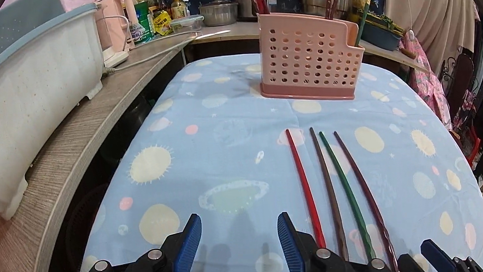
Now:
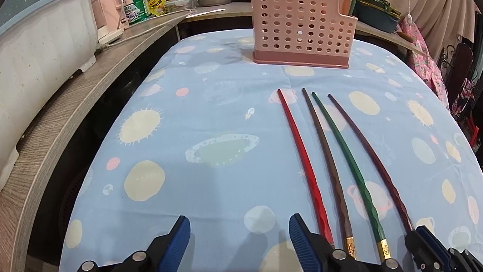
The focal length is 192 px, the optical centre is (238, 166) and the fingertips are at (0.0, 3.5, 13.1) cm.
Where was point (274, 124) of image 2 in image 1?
[283, 169]
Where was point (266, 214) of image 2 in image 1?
[275, 260]
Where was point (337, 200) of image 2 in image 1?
[340, 245]
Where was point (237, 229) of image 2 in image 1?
out of view
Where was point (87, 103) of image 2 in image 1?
[97, 141]
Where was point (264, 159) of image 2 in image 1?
[274, 207]
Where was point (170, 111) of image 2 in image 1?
[180, 151]
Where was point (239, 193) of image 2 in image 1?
[250, 240]
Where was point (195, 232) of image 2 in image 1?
out of view
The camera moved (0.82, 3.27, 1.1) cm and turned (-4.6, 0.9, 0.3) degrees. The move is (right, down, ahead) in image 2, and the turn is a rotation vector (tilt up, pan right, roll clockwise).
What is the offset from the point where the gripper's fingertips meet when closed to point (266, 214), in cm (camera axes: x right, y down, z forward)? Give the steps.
Match in image 1: (275, 260)
Lens distortion: too large to triangulate
Estimated depth ≈ 15.2 cm
Right of the camera = (x − centre x) × depth / focal length = (266 − 238) × 15.2 / 192 = 2.2 cm
Down from the camera = (y − centre y) × depth / focal length = (214 − 166) × 15.2 / 192 = 3.8 cm
From the fingertips = (right, down, depth) − fingertips = (2.2, 3.8, 15.2) − (0.0, 3.5, 13.1) = (2.2, 0.3, 2.1) cm
Between the fingers? no
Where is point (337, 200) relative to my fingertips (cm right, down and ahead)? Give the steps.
Match in image 1: (340, 245)
Lens distortion: too large to triangulate
Estimated depth ≈ 15.1 cm
Right of the camera ≈ 8.7 cm
Down from the camera ≈ 3.0 cm
From the fingertips = (right, down, depth) − fingertips = (8.7, 3.0, 15.1) − (0.0, 3.5, 13.1) = (8.7, -0.5, 2.0) cm
Between the fingers? no
